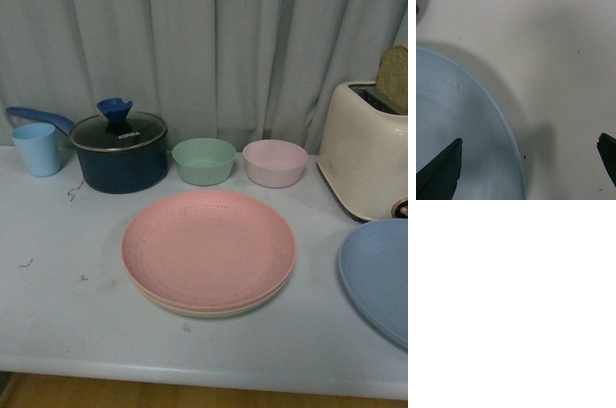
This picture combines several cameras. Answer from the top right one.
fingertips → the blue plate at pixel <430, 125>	8.7 cm
